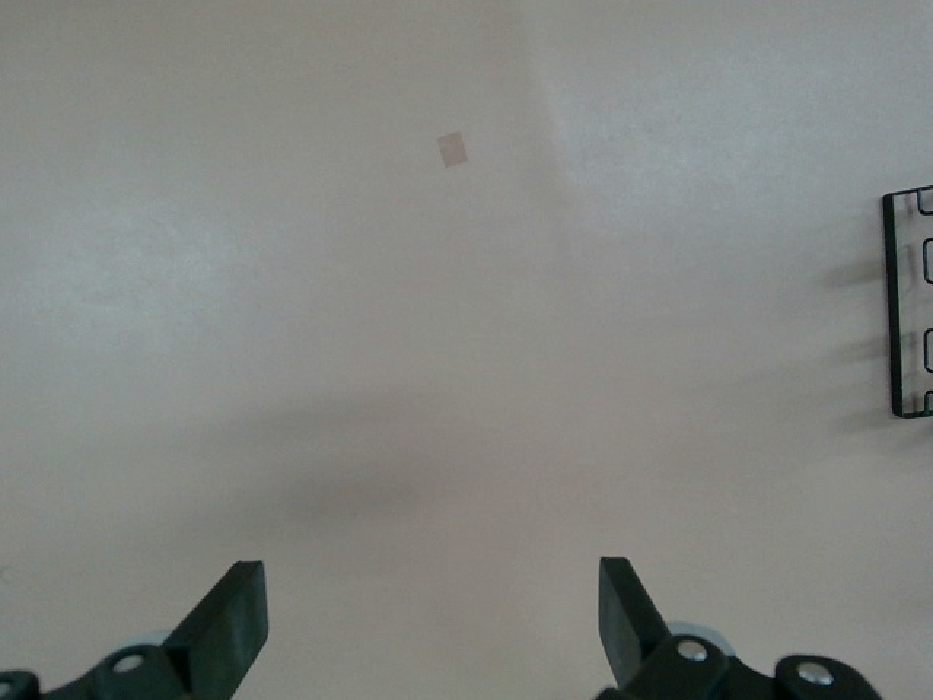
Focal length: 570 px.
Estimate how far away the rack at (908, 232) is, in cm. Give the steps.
Actual size: about 22.6 cm
Edge pixels: (907, 190), (907, 417)
Size in the image = 417 - 190 = 227 px
Distance = focal length * actual size / size in the image = 570 * 22.6 / 227 = 56.7 cm
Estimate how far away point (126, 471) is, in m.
0.61
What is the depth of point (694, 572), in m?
0.61
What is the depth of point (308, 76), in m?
0.54
